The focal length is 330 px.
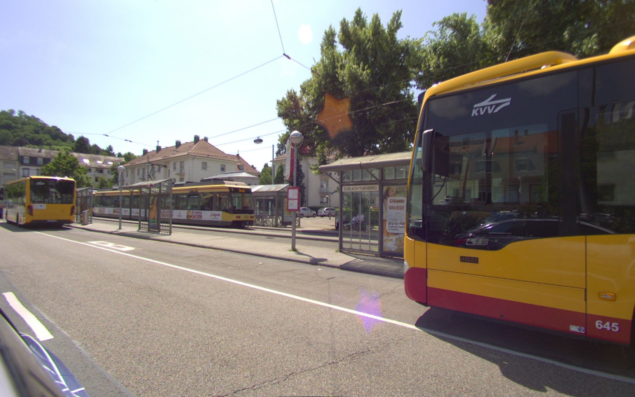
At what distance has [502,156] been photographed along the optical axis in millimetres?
5620

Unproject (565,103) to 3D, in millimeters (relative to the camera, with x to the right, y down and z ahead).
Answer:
(2322, -838, 3035)

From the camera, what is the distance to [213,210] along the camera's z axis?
2253 cm

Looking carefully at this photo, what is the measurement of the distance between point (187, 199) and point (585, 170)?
81.9 ft

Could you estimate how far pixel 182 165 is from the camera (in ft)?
197

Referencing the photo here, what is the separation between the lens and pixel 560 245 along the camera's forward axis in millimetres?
3090

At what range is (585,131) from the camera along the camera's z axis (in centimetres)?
303

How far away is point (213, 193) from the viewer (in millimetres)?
22616

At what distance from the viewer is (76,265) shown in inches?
305

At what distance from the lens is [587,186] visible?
2999mm

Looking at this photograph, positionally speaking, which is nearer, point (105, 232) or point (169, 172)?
point (105, 232)

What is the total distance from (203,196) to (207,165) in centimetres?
3557

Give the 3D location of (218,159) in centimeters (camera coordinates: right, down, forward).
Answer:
(-1795, -703, 6264)

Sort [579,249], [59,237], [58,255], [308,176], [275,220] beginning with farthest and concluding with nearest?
[308,176]
[275,220]
[59,237]
[58,255]
[579,249]

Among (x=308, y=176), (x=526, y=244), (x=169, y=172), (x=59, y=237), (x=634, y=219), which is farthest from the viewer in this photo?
(x=169, y=172)

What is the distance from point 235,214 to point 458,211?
1922cm

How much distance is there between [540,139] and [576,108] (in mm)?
397

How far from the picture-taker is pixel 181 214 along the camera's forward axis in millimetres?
25321

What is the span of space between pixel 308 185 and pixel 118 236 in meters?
42.4

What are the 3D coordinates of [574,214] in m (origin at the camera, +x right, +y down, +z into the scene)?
(2.41, 0.15, 3.03)

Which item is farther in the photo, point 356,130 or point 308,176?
point 308,176

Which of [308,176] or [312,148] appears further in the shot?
[308,176]

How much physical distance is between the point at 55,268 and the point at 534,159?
9255 mm
